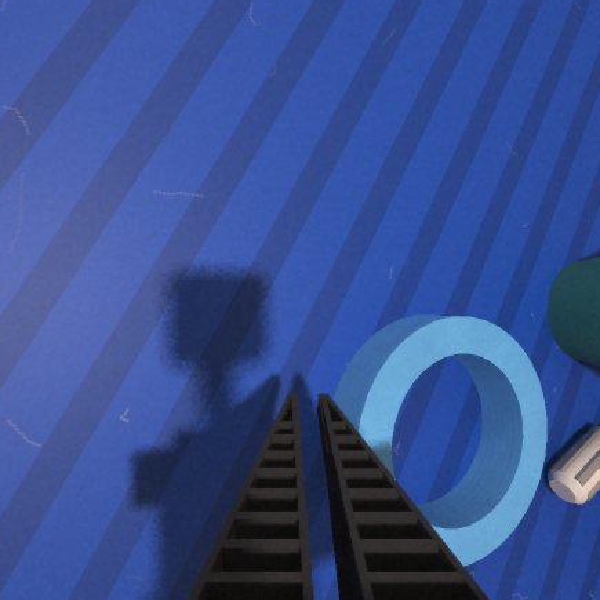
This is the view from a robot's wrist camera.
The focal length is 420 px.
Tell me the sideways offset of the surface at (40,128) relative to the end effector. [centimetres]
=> left 9.3 cm
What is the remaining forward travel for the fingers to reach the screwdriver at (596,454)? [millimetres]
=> 68 mm
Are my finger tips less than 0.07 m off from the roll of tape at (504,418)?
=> no
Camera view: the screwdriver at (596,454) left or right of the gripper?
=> right
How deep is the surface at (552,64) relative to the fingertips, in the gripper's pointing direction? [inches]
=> 6.8 in
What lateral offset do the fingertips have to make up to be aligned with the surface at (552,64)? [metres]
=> right 0.157 m
